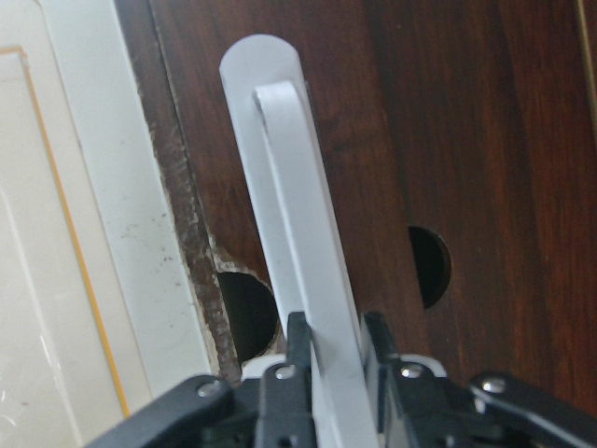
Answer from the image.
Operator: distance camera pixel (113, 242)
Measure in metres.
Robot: 0.181 m.
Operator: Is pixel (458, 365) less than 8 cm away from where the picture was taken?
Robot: No.
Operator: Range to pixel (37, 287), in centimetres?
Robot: 18.1 cm.
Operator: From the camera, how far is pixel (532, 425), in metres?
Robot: 0.092 m.
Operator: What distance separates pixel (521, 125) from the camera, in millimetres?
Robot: 194 mm.
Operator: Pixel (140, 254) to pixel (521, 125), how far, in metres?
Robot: 0.175 m.
